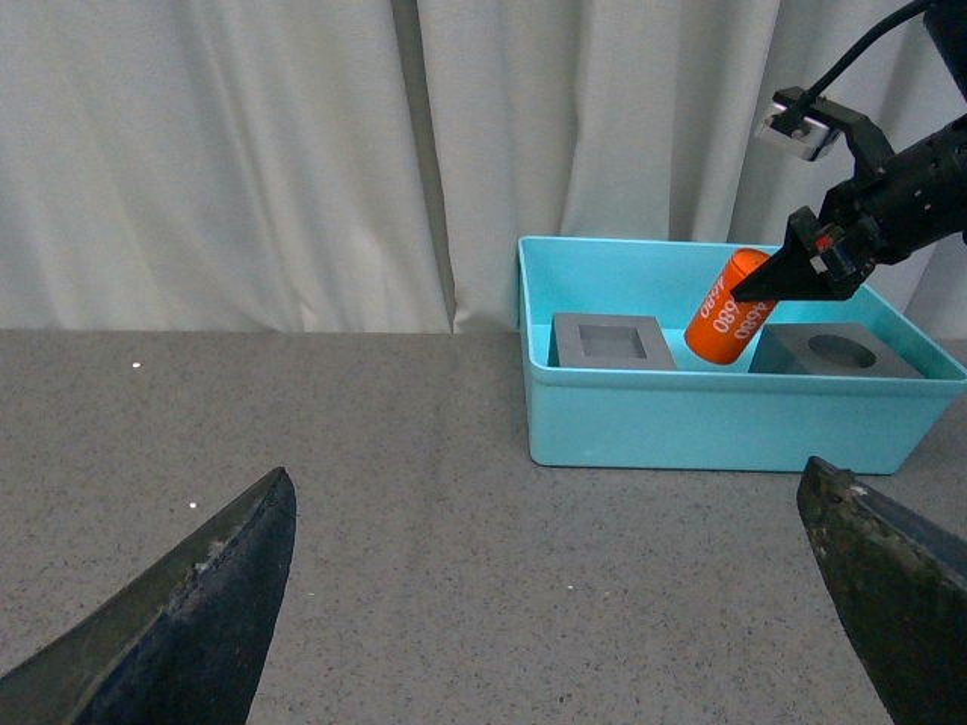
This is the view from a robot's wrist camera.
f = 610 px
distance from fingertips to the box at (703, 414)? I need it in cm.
37.2 cm
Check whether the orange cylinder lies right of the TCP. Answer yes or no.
yes
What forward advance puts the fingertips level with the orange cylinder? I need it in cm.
35.7 cm
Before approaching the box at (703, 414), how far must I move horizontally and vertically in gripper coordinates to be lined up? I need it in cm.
right: 15.2 cm, down: 18.1 cm
